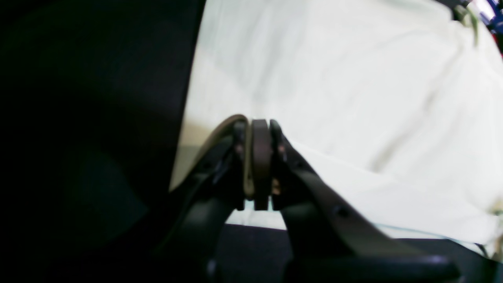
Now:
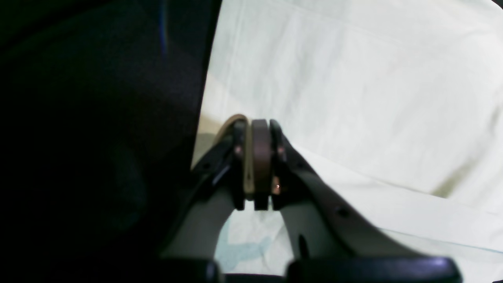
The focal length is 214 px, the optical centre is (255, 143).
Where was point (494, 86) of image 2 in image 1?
[429, 76]
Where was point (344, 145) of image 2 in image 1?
[313, 110]
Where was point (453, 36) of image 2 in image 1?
[397, 35]
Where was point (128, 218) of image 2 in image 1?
[128, 156]
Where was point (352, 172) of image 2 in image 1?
[320, 132]
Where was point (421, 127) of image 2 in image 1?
[374, 102]
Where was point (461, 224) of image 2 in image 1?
[407, 182]
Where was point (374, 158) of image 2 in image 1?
[337, 122]
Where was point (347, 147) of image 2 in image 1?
[316, 111]
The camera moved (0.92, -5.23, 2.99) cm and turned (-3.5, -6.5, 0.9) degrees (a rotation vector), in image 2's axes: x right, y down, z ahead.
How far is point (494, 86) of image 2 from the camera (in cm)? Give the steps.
In image 1: (429, 76)
Lens distortion: too large to triangulate
Depth by eye: about 23.4 cm
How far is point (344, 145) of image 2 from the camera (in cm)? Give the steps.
In image 1: (313, 110)
Lens distortion: small
Without the rotation = (313, 110) rotated by (3.5, 6.5, -0.9) degrees = (340, 94)
Disparity in y = 94 - 145 = -51 px
Pixels from centre = 94 - 143 = -49 px
Depth = (focal length * move down - pixels from centre * move ahead) / disparity = (214 * (-5.23) - (-49) * 2.99) / (-51) = (-1119.22 - (-146.51)) / (-51) = -972.71 / (-51) = 19.1 cm
